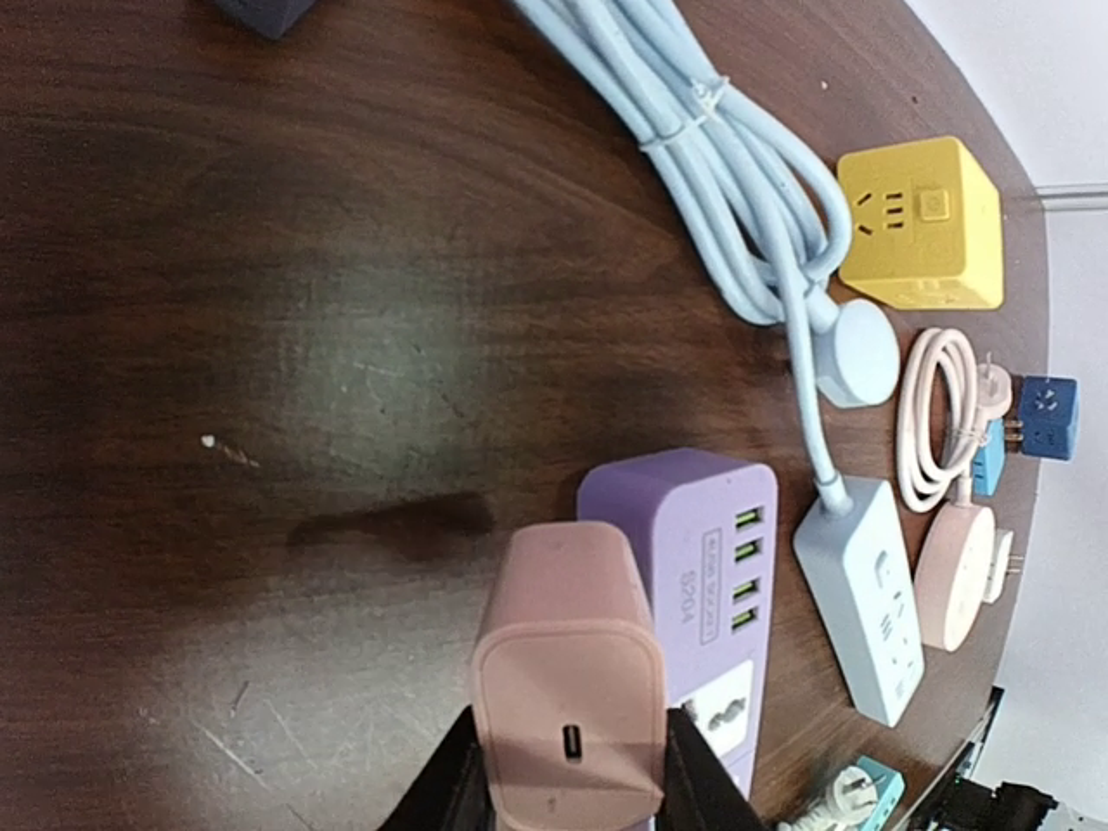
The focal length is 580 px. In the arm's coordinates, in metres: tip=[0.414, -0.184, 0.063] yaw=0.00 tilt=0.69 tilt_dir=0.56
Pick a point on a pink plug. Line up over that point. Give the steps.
Pink plug: pixel (572, 695)
Where the gripper would land: (575, 735)
Gap right in the image ≈ -0.010 m
Gap up in the image ≈ 0.019 m
Image right, in the arm's axes = (cos(yaw), sin(yaw)) = (cos(0.00), sin(0.00)) = (1.000, 0.000)
Image up, in the arm's axes = (-sin(yaw), cos(yaw)) = (0.000, 1.000)
Move = gap right × image right + gap up × image up = -0.010 × (1.000, 0.000) + 0.019 × (0.000, 1.000) = (-0.010, 0.019) m
Goal = tip + move = (0.414, -0.184) + (-0.010, 0.019) = (0.404, -0.165) m
Distance to move = √((-0.010)² + 0.019²) = 0.021 m
Already lined up (within 0.02 m)? 0.021 ≥ 0.02, so no
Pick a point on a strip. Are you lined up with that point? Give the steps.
Strip: pixel (702, 591)
Where the gripper would land: (575, 735)
Gap right in the image ≈ 0.057 m
Gap up in the image ≈ 0.008 m
Image right, in the arm's axes = (cos(yaw), sin(yaw)) = (cos(0.00), sin(0.00)) = (1.000, 0.000)
Image up, in the arm's axes = (-sin(yaw), cos(yaw)) = (0.000, 1.000)
Move = gap right × image right + gap up × image up = 0.057 × (1.000, 0.000) + 0.008 × (0.000, 1.000) = (0.057, 0.008) m
Goal = tip + move = (0.414, -0.184) + (0.057, 0.008) = (0.471, -0.176) m
Distance to move = √(0.057² + 0.008²) = 0.058 m
Lined up (within 0.02 m)? 0.058 ≥ 0.02, so no
